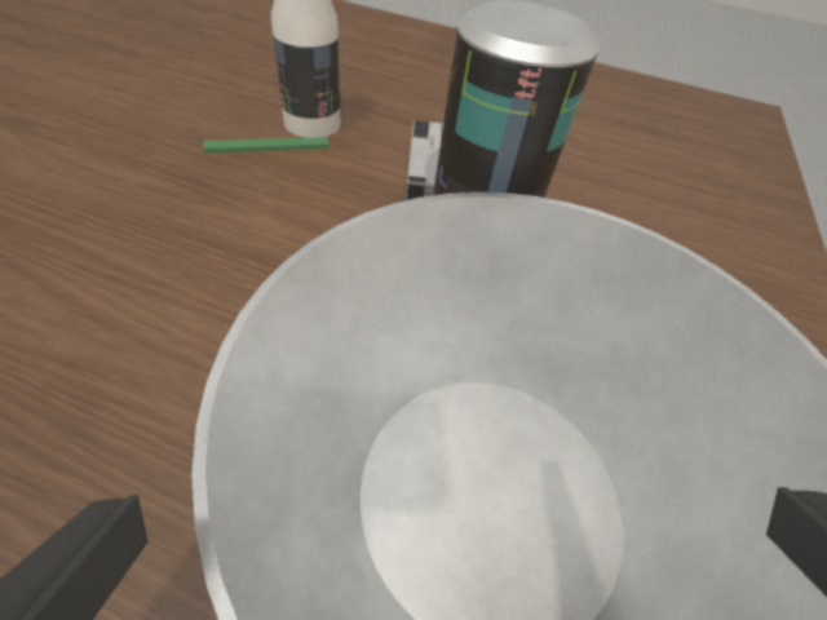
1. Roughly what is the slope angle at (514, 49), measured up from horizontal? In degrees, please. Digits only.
45
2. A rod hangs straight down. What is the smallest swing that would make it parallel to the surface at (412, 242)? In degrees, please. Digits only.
23
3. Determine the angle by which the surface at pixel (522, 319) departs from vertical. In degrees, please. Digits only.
27
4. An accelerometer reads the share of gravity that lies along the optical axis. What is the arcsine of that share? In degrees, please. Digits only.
49
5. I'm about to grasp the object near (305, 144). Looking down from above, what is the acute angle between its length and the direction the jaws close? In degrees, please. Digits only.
13
